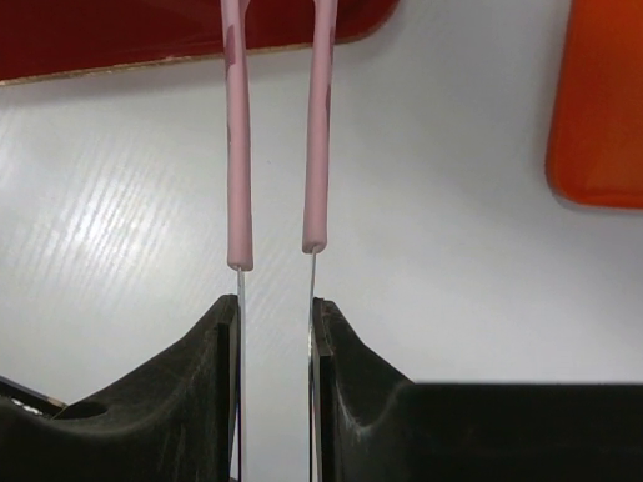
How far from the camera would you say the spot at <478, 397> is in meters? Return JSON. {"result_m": 0.03}
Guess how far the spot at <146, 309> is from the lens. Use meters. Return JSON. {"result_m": 0.30}
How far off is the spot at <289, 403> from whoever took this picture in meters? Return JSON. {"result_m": 0.33}
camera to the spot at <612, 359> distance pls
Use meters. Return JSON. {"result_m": 0.34}
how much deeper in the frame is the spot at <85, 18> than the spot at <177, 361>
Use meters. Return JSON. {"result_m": 0.16}
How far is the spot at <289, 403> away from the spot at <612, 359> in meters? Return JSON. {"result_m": 0.20}
